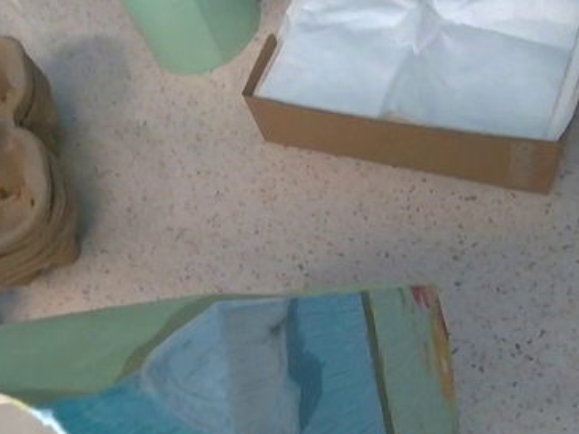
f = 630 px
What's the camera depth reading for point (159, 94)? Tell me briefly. 544 mm.
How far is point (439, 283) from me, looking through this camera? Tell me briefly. 398 mm, roughly.
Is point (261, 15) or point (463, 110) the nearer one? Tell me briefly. Closer: point (463, 110)
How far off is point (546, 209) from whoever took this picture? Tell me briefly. Roughly 404 mm.
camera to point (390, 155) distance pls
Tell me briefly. Around 436 mm.
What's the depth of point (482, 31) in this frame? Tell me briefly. Maybe 431 mm.
